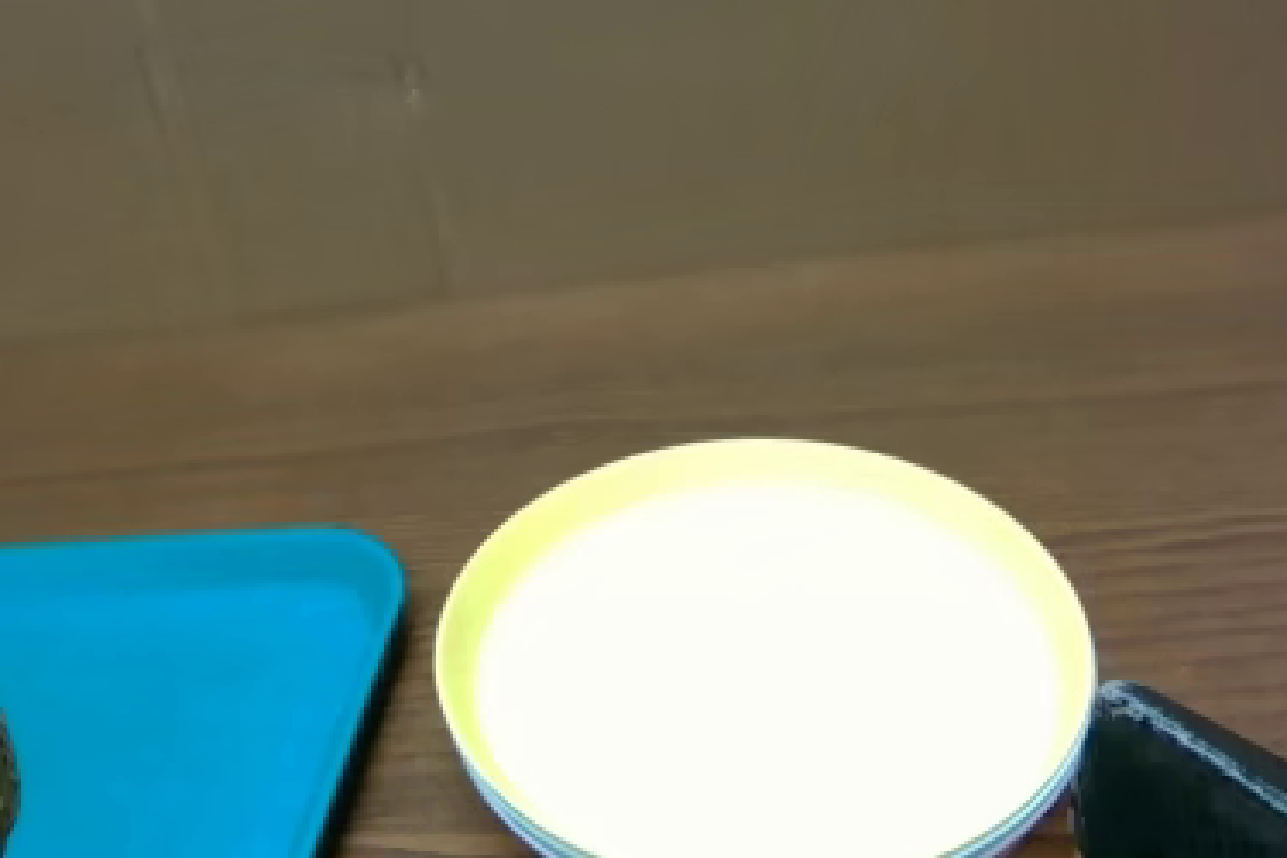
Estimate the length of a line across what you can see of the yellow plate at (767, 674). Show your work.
True span: about 17.9 cm
Edge pixels: (437, 665), (1093, 665)
Apparent span = 1093 - 437 = 656 px
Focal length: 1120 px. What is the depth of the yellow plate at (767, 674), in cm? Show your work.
Distance = focal length * true span / apparent span = 1120 * 17.9 / 656 = 30.6 cm
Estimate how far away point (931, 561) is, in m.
0.350
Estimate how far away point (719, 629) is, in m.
0.347
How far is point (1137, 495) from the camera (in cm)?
38.3
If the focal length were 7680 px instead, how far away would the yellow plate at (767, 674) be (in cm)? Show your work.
Distance = focal length * true span / apparent span = 7680 * 17.9 / 656 = 209.6 cm
